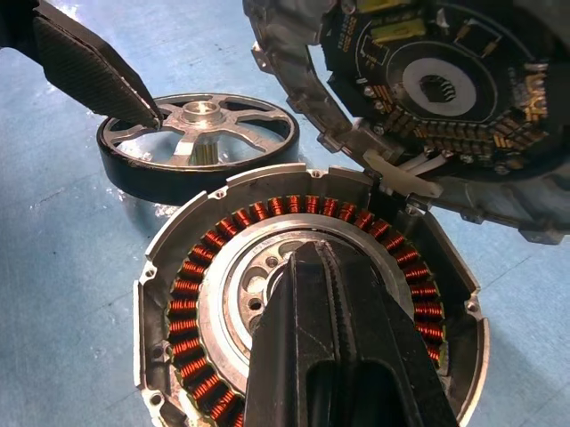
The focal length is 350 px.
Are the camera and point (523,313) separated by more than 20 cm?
nope

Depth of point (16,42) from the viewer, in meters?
0.131 m

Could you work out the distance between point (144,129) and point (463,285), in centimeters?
13.6 cm

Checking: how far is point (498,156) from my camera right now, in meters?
0.081 m

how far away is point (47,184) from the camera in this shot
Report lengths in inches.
7.0 in

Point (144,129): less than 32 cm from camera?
yep

